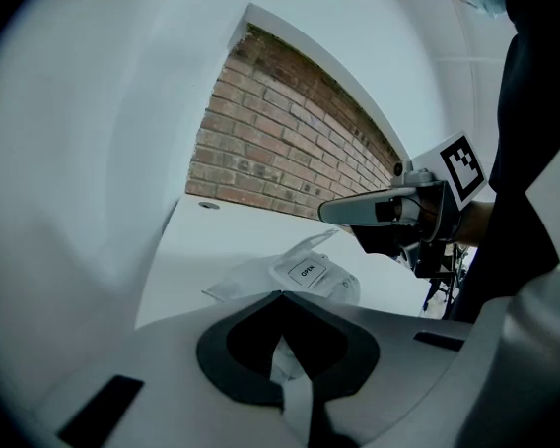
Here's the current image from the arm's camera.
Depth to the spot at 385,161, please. About 965 millimeters.
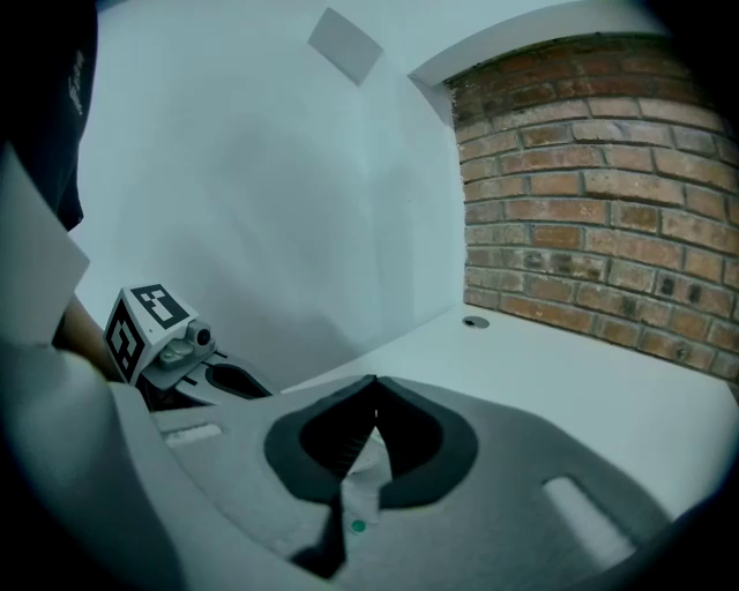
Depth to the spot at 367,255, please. About 494 millimeters.
